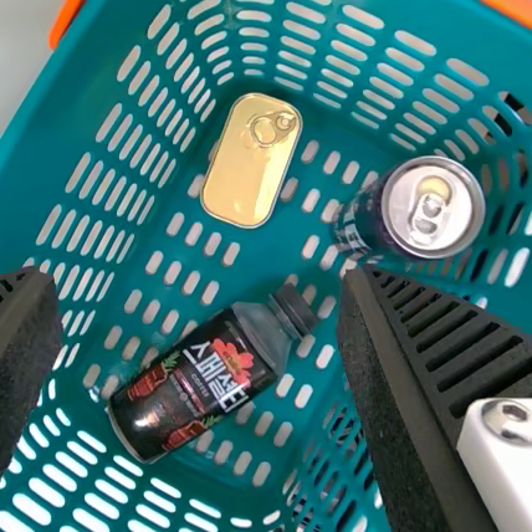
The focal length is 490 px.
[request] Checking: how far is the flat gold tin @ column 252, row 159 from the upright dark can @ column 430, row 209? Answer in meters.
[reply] 0.15
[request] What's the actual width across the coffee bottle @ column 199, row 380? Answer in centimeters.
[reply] 6
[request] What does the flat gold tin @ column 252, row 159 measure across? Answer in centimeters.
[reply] 6
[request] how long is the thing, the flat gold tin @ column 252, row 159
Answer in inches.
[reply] 4
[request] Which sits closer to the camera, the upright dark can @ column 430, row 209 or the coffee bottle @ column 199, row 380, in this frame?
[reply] upright dark can
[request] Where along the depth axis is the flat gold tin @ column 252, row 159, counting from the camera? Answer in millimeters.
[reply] 366
